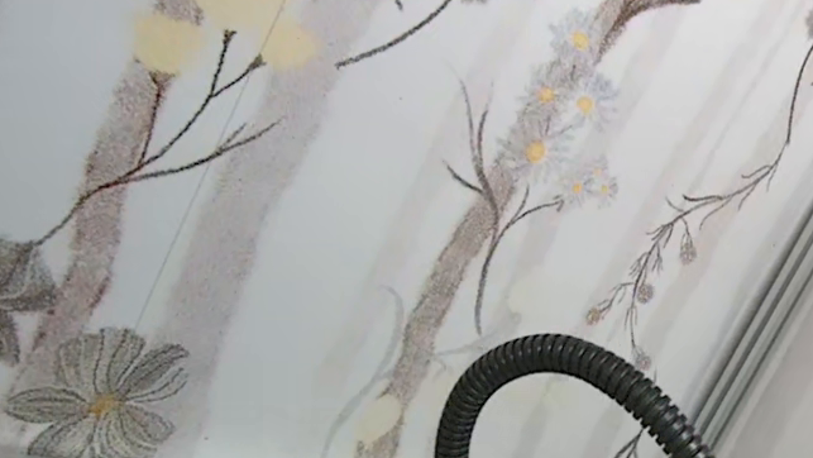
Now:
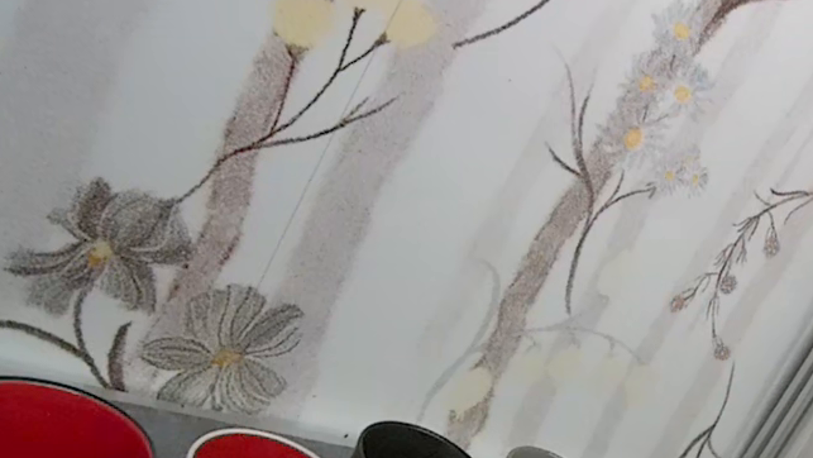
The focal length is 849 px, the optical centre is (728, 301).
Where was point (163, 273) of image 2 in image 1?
[26, 321]
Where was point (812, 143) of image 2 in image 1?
[722, 147]
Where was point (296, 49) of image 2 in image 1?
[161, 76]
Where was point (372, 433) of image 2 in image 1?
out of view
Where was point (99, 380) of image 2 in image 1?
out of view
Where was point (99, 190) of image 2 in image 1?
out of view
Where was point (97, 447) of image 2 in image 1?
out of view
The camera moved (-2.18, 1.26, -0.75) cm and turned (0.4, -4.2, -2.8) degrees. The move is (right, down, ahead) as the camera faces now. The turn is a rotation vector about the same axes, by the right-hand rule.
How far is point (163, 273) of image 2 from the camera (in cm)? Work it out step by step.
Match in image 1: (26, 321)
Lens distortion: small
With the camera's turn undone = (26, 321) rotated by (-0.4, 4.2, 2.8) degrees = (125, 295)
Parallax in x = 125 - 163 = -38 px
Pixels from centre = 125 - 728 = -603 px
Depth = (focal length * move right - pixels from centre * move ahead) / parallax = (849 * (-2.18) - (-603) * (-0.75)) / (-38) = (-1850.82 - 452.25) / (-38) = -2303.07 / (-38) = 60.6 cm
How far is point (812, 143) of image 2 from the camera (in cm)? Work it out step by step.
Match in image 1: (722, 147)
Lens distortion: small, but non-square pixels can throw off triangulation
Estimated depth ~ 90.6 cm
